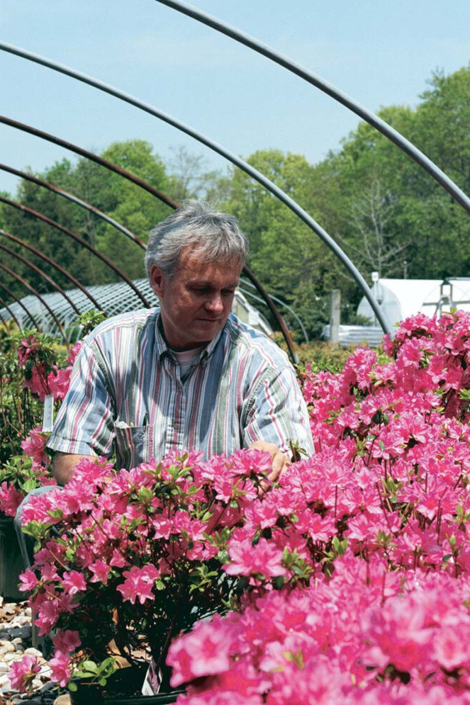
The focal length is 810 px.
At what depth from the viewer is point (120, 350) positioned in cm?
264

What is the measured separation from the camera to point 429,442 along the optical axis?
236 centimetres

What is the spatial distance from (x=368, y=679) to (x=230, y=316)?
6.00 ft

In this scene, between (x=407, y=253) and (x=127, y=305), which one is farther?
(x=407, y=253)

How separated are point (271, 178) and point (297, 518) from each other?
51719 mm

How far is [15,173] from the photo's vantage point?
645 cm

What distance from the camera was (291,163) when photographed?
51.6m

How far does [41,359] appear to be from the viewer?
4420 mm

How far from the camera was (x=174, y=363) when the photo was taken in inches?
104

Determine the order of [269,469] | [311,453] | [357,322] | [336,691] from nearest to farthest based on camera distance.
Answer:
[336,691], [269,469], [311,453], [357,322]

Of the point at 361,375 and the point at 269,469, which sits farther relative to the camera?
the point at 361,375

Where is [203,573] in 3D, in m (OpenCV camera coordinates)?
(-0.07, 0.50, 1.85)

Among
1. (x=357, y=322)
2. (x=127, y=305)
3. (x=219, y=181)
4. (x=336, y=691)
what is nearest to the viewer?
(x=336, y=691)

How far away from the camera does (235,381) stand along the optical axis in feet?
8.38

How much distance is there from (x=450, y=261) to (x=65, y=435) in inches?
1520

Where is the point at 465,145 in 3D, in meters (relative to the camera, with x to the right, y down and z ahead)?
(10.96, -9.85, 38.56)

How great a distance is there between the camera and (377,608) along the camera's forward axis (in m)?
1.10

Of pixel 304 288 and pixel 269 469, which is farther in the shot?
pixel 304 288

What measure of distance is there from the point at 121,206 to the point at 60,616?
168ft

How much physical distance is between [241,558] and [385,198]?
4432cm

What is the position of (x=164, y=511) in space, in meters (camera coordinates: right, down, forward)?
(-0.16, 0.36, 1.85)

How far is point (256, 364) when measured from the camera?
255cm

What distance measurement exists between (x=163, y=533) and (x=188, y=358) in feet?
3.02
